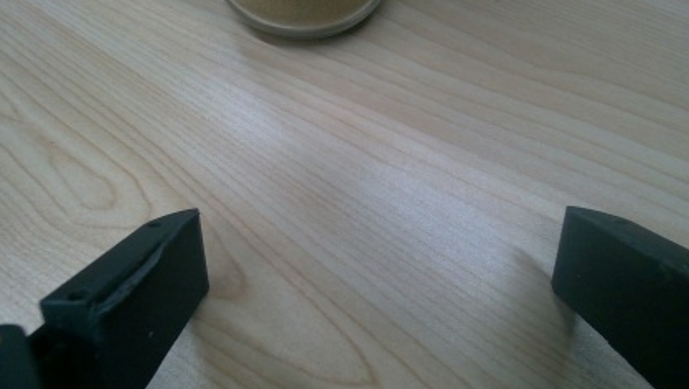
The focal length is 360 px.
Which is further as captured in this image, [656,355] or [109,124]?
[109,124]

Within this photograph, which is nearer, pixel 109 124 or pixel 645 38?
pixel 109 124

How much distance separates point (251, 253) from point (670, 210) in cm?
15.4

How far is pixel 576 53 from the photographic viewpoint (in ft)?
0.547

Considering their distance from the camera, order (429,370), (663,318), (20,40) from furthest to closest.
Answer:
(20,40)
(429,370)
(663,318)

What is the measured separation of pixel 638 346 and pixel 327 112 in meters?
0.122

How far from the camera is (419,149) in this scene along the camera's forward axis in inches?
5.64

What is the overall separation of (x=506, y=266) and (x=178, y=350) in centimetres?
11.0

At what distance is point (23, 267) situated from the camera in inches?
4.75

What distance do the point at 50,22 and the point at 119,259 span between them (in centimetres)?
17.9

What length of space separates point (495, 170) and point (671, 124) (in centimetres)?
8.1

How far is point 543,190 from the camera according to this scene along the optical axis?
136 mm

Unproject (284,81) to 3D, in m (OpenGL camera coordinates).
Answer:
(-0.027, 0.050, -0.159)

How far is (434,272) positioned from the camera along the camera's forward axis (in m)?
0.121

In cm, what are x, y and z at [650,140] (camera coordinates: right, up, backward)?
(12.5, 2.2, -14.5)

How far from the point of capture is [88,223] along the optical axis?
5.04 inches

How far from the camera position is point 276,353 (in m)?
0.110

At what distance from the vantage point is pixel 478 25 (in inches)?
6.86

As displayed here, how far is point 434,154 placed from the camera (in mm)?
142

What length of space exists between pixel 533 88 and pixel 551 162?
3.8cm

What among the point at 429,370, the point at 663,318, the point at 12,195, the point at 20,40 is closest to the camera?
the point at 663,318

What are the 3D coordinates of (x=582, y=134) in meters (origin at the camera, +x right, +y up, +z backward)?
(0.098, 0.025, -0.147)

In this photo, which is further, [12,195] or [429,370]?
[12,195]
